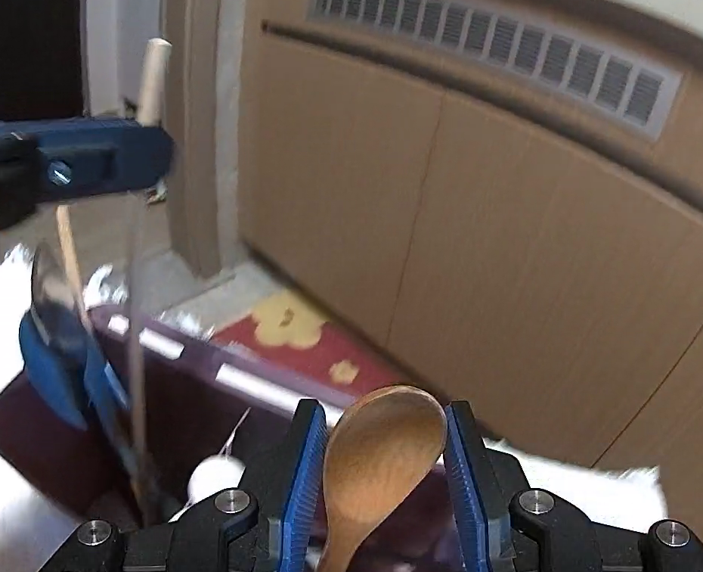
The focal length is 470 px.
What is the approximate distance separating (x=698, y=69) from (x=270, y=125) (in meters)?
0.769

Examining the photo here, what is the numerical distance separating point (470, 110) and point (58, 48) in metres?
2.055

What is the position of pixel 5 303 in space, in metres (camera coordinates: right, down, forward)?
(-0.299, 0.014, 0.320)

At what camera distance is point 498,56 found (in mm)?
512

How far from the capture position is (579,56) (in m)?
0.439

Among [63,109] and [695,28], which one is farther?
[63,109]

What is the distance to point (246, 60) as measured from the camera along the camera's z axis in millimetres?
873

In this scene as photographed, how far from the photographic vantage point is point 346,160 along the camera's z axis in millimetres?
786

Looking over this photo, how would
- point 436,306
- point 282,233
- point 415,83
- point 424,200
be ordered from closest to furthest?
point 415,83 < point 424,200 < point 436,306 < point 282,233

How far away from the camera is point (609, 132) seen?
0.452 metres

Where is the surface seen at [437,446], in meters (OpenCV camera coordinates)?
(0.022, 0.043, 0.117)

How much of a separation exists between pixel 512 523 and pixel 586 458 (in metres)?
0.714

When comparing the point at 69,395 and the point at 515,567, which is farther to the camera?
the point at 69,395

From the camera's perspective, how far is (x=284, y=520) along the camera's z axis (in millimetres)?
76

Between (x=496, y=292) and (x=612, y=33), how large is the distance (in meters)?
0.401

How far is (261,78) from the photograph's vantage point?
865 mm

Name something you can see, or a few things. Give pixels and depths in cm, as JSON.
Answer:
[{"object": "dark purple bin", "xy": [184, 383], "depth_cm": 18.1}, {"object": "wooden spoon", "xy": [380, 466], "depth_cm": 11.8}]

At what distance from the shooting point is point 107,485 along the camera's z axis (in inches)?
8.43
